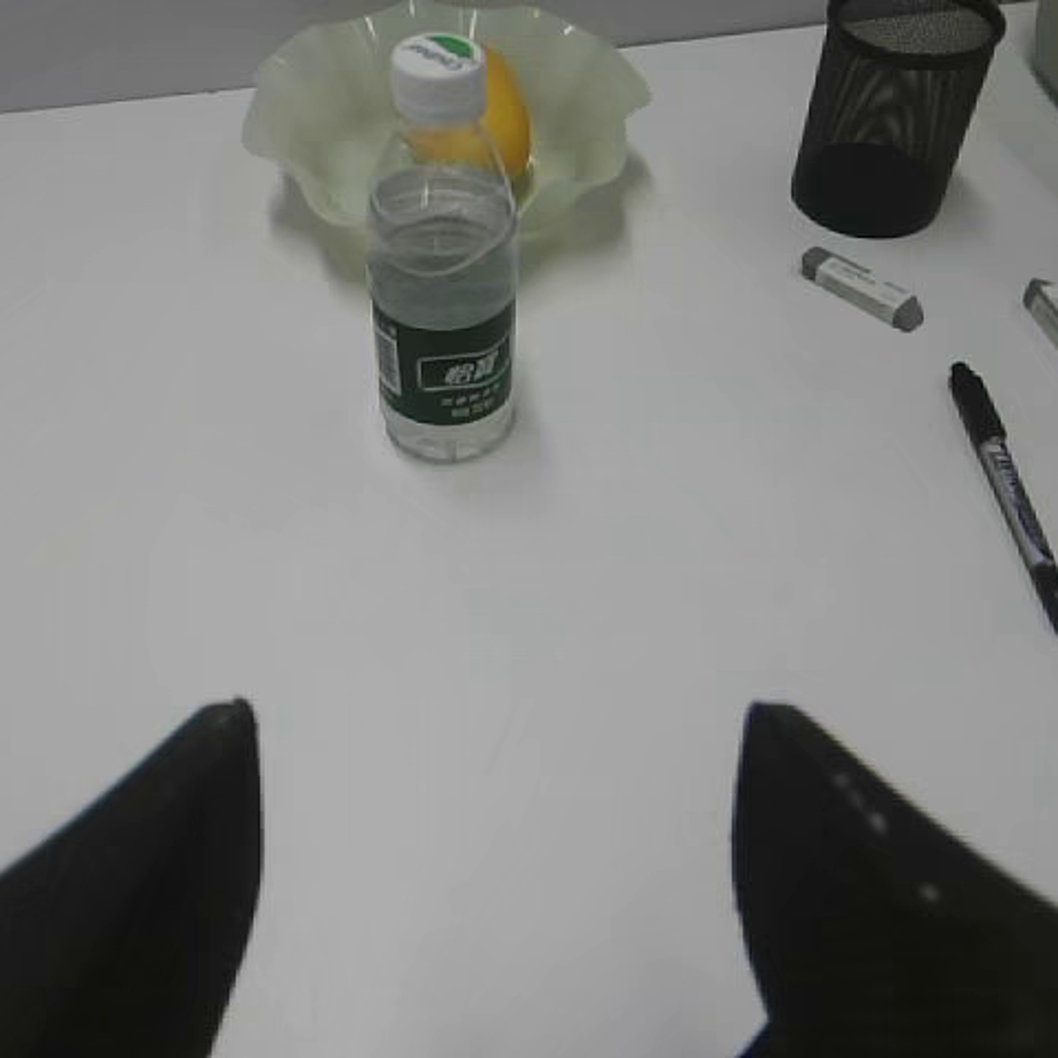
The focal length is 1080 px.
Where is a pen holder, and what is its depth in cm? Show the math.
Location: (902, 67)
Edges: (812, 95), (965, 127)
Size in the image = sqrt((965 - 812)**2 + (127 - 95)**2) = 156 px
Physical size ~ 7.4 cm
Depth = focal length * physical size / size in the image = 1080 * 7.4 / 156 = 51.2 cm
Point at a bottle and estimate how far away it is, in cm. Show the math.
Location: (441, 219)
Edges: (369, 247), (516, 247)
Size in the image = 516 - 369 = 147 px
Physical size ~ 5.5 cm
Depth = focal length * physical size / size in the image = 1080 * 5.5 / 147 = 40.4 cm
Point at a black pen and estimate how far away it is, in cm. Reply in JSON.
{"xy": [966, 386], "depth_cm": 48.0}
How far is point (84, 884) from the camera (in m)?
0.08
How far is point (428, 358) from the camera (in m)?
0.42
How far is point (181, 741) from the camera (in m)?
0.11
